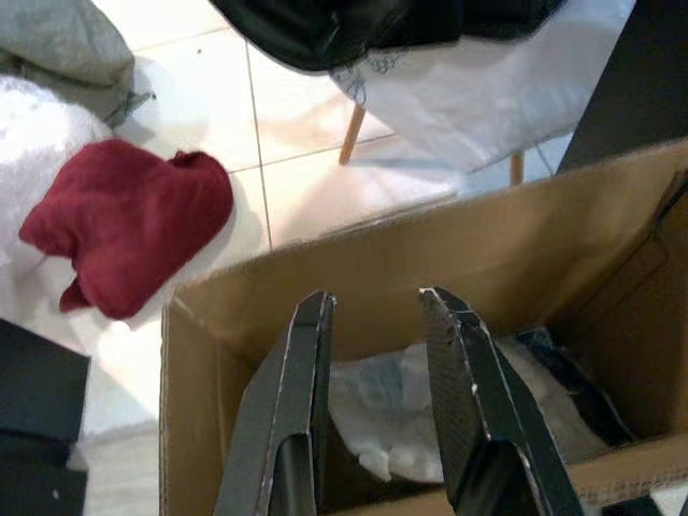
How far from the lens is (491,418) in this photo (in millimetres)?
68

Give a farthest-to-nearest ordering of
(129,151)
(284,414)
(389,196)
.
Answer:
(389,196) → (129,151) → (284,414)

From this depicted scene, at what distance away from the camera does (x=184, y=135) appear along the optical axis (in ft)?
3.390

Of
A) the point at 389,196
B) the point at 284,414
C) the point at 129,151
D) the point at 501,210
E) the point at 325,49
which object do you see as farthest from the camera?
the point at 389,196

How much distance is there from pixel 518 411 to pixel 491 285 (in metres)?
0.386

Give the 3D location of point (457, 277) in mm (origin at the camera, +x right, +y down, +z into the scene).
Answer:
(101, 21, 407)

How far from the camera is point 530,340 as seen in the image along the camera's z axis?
0.606 m

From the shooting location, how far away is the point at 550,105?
0.553 meters

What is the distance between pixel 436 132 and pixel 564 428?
0.421m

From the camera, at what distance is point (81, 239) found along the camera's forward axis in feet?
2.466

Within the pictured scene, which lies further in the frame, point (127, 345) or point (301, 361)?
point (127, 345)

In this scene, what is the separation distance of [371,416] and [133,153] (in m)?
0.606

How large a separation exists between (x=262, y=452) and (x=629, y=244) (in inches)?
17.63

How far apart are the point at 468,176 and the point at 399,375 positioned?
1.610 feet

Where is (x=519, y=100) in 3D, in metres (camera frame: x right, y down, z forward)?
(0.219, -0.198, 0.559)

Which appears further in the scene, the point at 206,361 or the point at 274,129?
the point at 274,129

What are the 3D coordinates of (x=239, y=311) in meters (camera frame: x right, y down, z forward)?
(-0.093, 0.048, 0.377)

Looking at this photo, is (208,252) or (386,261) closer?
(386,261)

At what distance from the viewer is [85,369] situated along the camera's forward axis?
76.0cm

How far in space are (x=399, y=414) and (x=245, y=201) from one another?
0.586 metres

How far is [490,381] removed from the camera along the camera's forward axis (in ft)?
0.244

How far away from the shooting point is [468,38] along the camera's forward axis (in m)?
0.458

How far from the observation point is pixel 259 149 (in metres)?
0.982
